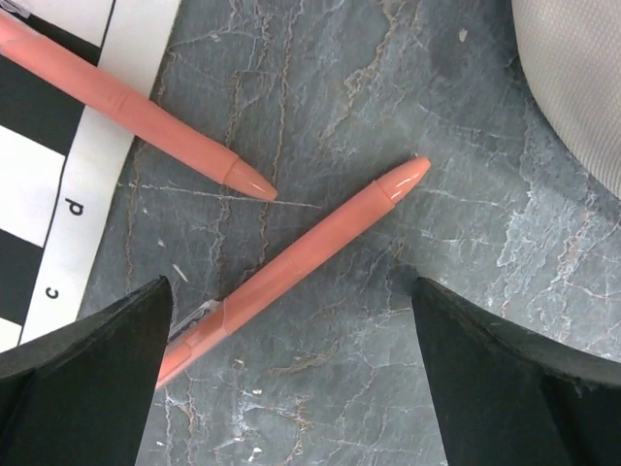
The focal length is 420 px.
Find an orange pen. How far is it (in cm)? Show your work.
Pixel: (372, 203)
Opposite edges: (278, 255), (298, 280)
Size in the image = sqrt((298 - 278)^2 + (280 - 255)^2) = 32 px
Actual size: about 1.1 cm
Depth = focal length * actual size / size in the image = 420 * 1.1 / 32 = 14.4 cm
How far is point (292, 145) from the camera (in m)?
0.136
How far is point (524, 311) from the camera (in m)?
0.152
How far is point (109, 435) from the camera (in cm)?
9.8
